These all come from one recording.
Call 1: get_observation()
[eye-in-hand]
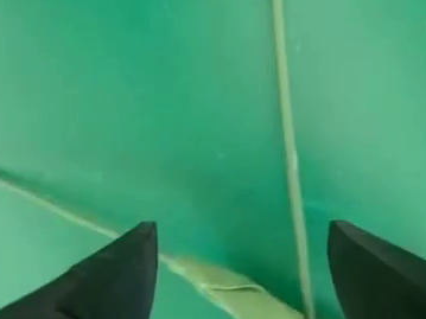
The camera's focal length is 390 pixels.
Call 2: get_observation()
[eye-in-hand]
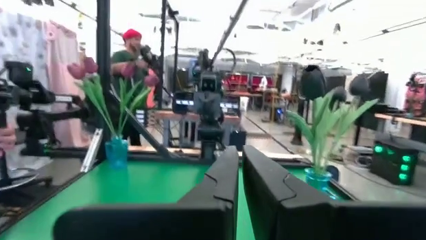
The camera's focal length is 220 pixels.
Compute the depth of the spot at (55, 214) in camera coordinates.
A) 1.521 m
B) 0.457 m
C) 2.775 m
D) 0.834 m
B)
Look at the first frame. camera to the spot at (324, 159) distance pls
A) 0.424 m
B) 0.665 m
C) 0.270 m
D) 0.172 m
D)
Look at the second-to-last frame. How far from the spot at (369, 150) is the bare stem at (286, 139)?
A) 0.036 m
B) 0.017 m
A)
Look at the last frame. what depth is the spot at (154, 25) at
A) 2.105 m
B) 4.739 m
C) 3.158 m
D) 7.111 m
B)
